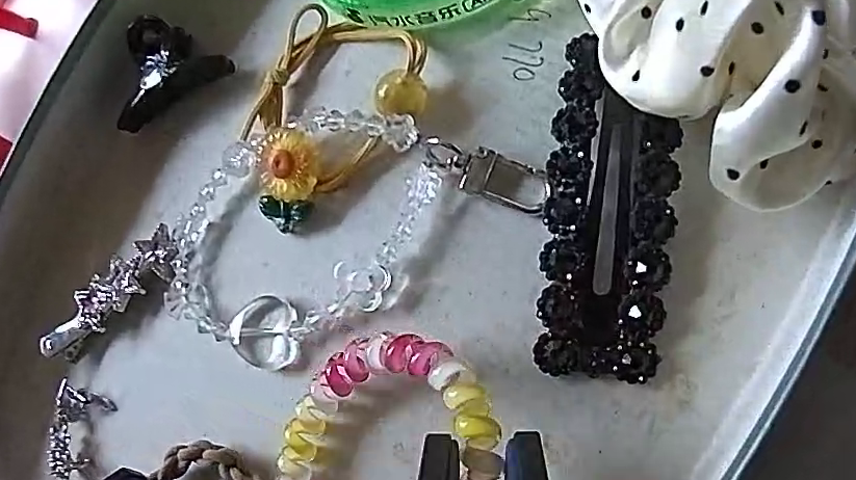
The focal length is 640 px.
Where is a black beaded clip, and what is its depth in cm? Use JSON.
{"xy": [611, 168], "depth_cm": 13.7}
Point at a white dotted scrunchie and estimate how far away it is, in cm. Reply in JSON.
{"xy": [721, 0], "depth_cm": 8.9}
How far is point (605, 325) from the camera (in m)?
0.138
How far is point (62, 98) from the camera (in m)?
0.164
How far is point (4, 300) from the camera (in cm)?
17.6
